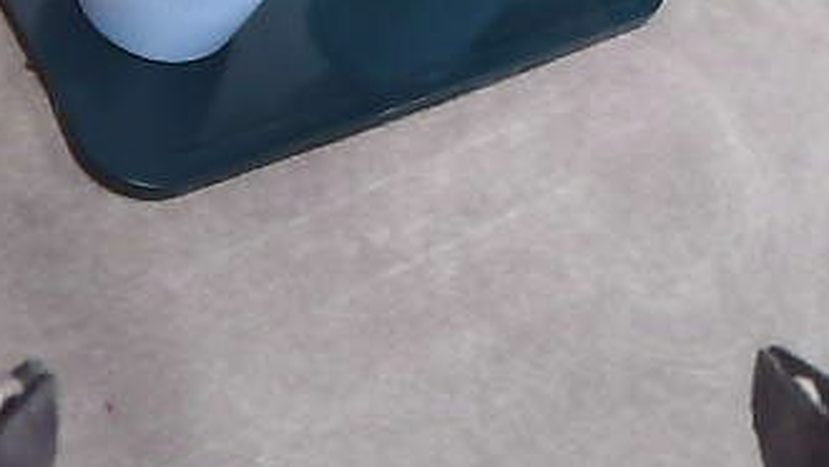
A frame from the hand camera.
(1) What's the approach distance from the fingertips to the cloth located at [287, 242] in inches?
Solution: cloth not found
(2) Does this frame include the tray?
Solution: yes
